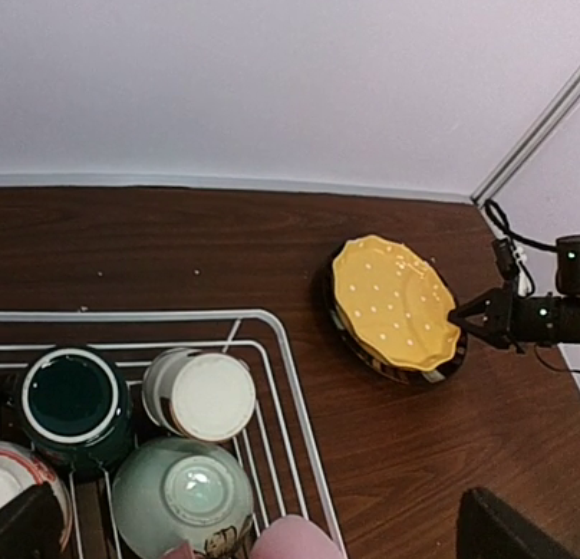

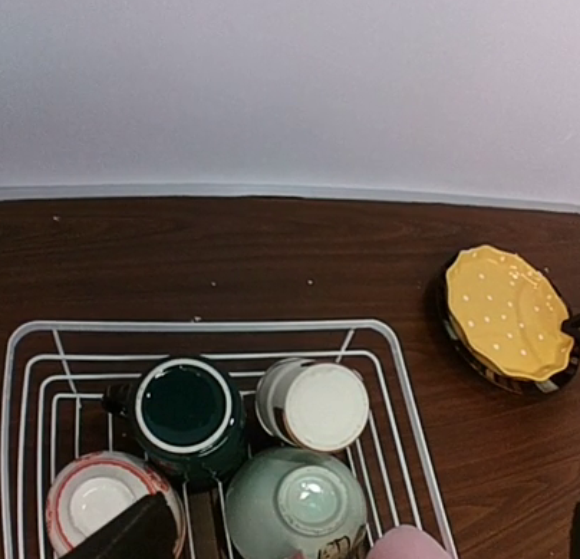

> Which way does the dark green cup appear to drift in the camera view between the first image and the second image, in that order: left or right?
right
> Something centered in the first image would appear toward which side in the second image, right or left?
right
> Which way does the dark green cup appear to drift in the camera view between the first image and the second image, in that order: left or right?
right
